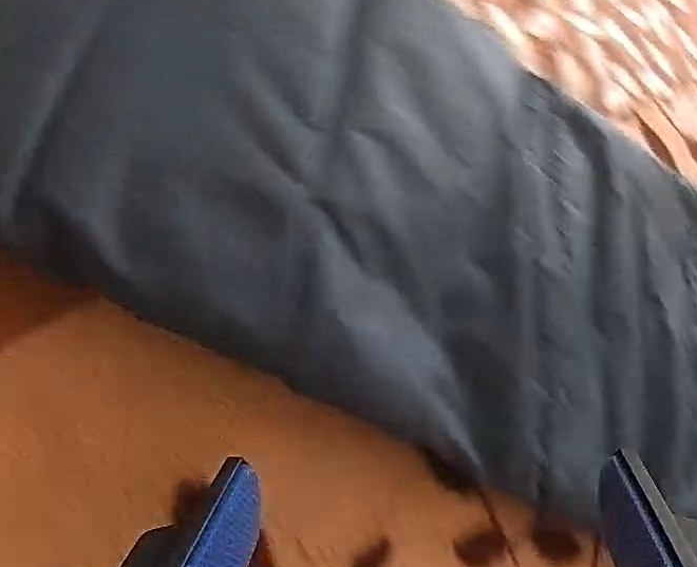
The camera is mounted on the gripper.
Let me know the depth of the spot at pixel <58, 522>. The depth is 12.4 cm.
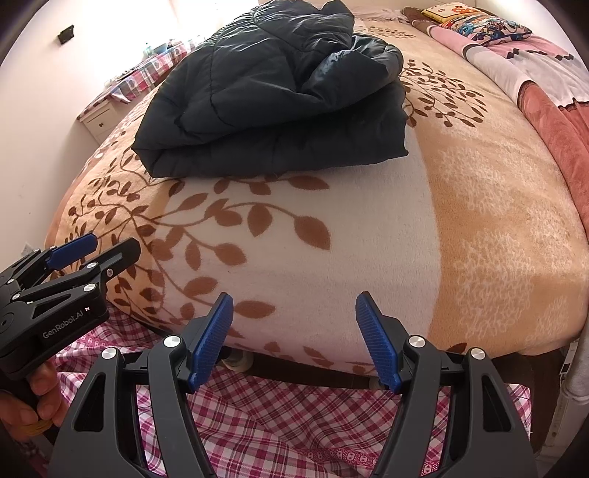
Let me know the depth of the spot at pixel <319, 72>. The depth is 14.3 cm.
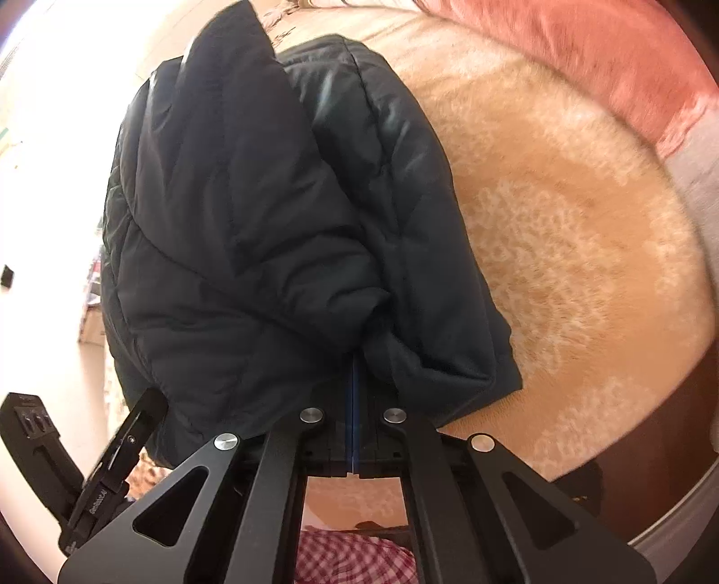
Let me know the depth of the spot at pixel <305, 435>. The depth is 7.2 cm.
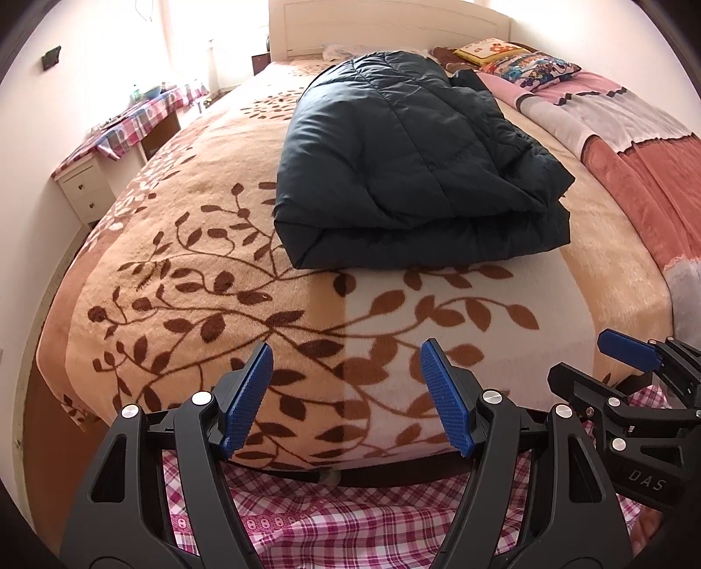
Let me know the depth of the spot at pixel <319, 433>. The depth is 17.4 cm.
